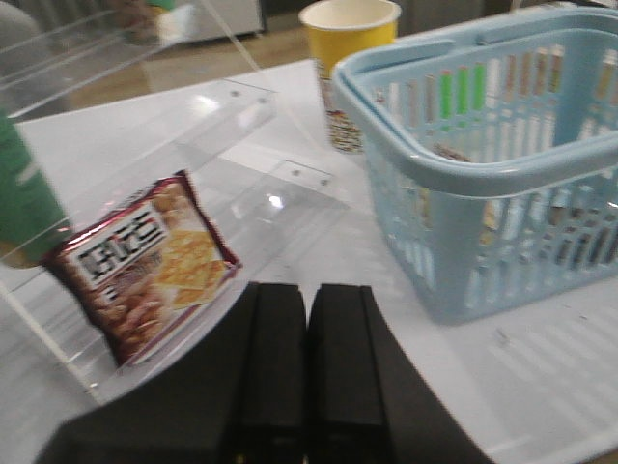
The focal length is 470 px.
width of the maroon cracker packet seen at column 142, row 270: 13 centimetres.
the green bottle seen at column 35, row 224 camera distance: 38 centimetres.
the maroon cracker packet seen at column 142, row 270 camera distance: 40 centimetres.
